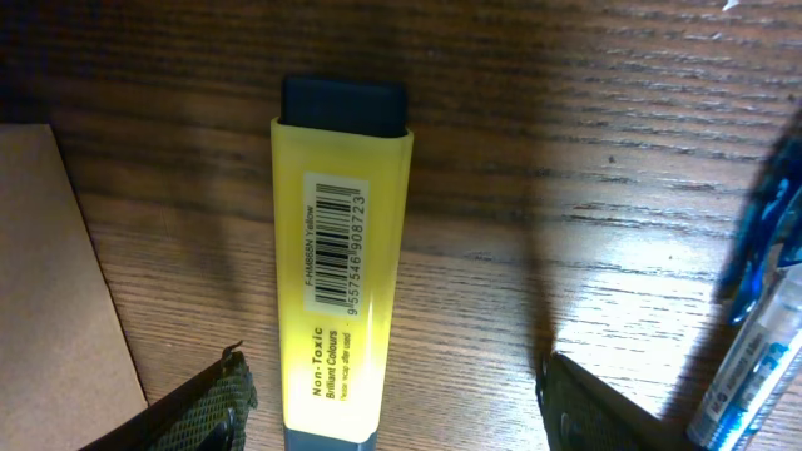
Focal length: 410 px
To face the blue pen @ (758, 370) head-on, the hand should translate 0.075 m right and 0.009 m up.
